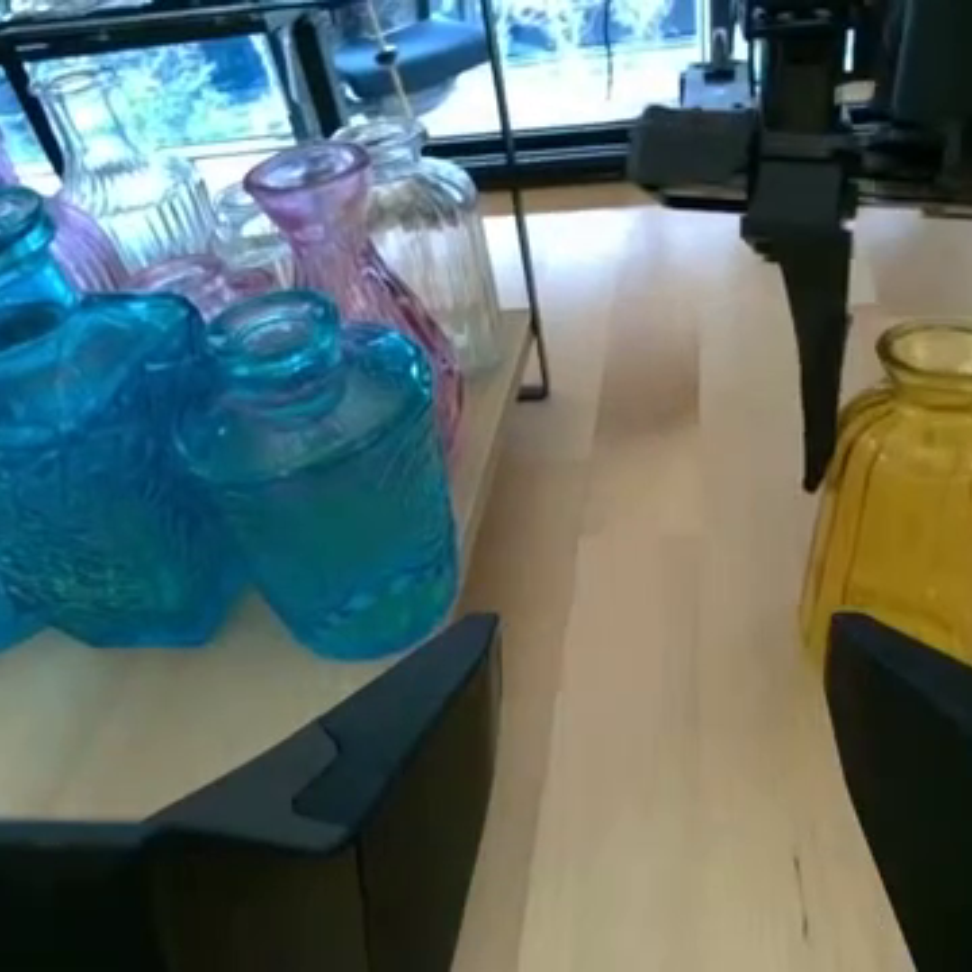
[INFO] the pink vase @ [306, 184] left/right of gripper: left
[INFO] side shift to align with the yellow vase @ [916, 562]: right: 8.3 centimetres
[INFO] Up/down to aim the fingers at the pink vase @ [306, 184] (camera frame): up
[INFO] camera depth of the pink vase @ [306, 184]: 24.2 centimetres
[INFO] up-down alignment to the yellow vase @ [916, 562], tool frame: down: 4.5 centimetres
